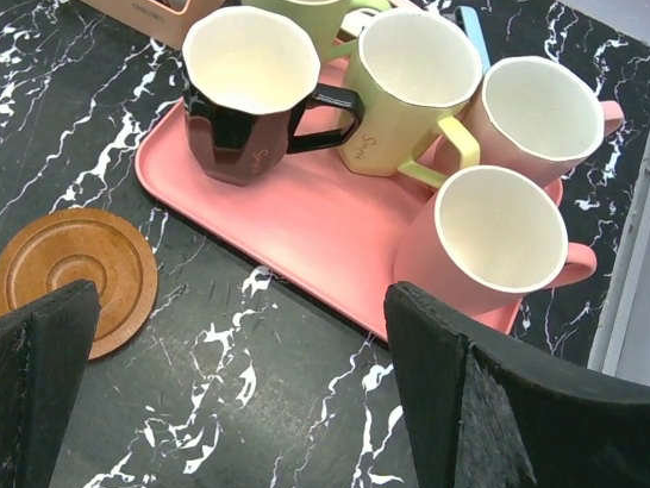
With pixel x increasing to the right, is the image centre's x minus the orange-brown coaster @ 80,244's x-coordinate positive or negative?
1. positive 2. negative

1.

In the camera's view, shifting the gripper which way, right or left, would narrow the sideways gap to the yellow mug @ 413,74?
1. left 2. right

2.

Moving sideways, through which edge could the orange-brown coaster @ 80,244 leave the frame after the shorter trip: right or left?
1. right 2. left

2.

